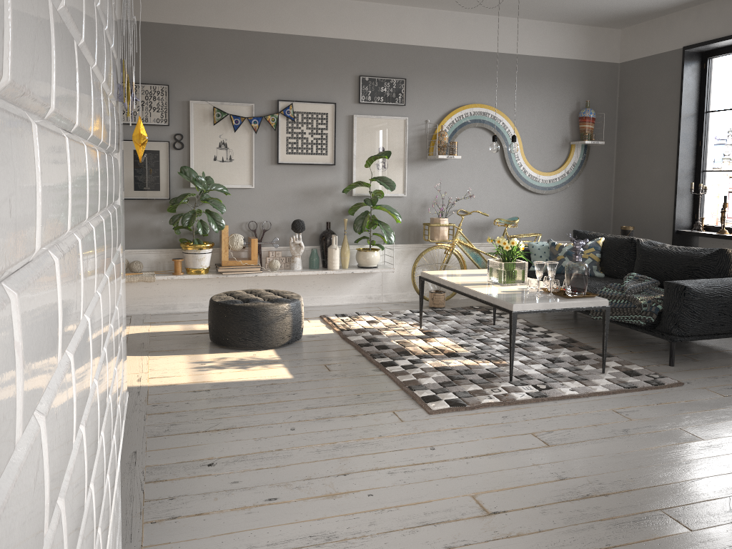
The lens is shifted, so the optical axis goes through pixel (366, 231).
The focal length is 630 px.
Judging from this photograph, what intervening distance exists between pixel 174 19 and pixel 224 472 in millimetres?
4317

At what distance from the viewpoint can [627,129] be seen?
7.10 metres

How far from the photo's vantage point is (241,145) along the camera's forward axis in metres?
5.93

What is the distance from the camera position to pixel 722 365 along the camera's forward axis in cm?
442

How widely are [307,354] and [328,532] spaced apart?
2.29m

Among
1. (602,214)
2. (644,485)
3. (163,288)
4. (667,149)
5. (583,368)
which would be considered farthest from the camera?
(602,214)

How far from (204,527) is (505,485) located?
4.00 feet

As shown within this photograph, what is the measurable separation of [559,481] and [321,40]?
15.3ft

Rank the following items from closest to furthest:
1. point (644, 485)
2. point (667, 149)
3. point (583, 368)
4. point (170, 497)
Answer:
point (170, 497) → point (644, 485) → point (583, 368) → point (667, 149)

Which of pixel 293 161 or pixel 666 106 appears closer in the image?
pixel 293 161

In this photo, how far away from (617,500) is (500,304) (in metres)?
1.63

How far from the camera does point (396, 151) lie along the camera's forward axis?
642 cm

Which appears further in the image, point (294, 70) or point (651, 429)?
point (294, 70)

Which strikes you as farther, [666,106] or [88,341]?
[666,106]

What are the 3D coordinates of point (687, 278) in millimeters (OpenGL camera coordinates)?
(2475, -363, -4872)

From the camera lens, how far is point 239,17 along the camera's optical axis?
5849 mm

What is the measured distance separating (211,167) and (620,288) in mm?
3700

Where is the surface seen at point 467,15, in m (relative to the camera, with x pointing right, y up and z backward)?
(1.05, 2.24, -6.56)

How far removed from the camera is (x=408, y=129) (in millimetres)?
6468

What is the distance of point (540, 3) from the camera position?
6.19m

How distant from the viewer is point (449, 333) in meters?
5.17

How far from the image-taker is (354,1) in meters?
6.18

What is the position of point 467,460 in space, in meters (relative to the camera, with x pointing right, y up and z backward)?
(0.46, -1.04, -2.88)
